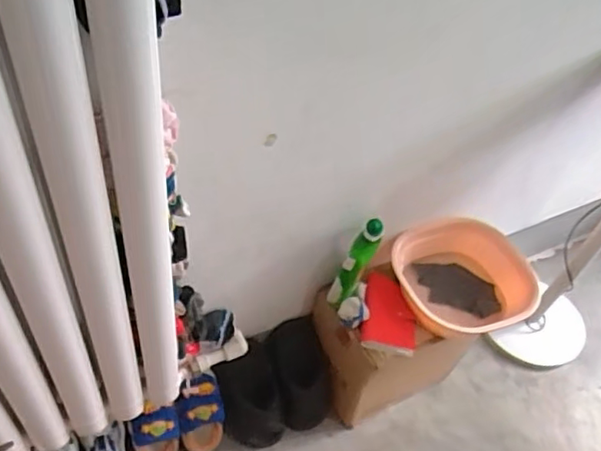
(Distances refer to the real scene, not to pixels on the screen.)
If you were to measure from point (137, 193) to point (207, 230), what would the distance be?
250 mm

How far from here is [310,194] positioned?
1.05 m

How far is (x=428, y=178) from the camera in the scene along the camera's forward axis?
47.93 inches

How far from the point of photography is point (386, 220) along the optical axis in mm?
1264

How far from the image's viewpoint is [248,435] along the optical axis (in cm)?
129.7

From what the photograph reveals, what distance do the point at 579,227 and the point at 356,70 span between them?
109.1 centimetres

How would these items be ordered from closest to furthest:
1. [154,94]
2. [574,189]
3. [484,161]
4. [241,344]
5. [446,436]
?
1. [154,94]
2. [241,344]
3. [484,161]
4. [446,436]
5. [574,189]

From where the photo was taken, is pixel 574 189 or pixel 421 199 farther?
pixel 574 189

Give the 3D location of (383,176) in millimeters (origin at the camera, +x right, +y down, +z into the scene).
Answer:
(145, -84, 1106)

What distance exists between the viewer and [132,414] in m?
1.05

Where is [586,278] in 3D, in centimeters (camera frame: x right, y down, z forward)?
(85.1, 16.6, 187.3)

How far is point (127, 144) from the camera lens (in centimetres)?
70.0

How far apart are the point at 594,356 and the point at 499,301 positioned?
59.7cm

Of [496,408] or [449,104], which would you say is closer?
[449,104]

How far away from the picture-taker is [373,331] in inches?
48.61

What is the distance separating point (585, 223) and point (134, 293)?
130.9 centimetres

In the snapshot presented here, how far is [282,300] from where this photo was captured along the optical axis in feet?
4.16

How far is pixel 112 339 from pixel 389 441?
782mm

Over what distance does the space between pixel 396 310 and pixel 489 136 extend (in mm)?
384

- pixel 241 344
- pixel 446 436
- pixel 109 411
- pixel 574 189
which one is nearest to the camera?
pixel 109 411

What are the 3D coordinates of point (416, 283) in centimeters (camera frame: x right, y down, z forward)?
(25.5, 13.2, 136.5)

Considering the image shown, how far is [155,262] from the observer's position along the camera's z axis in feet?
2.66

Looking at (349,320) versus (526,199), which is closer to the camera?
(349,320)
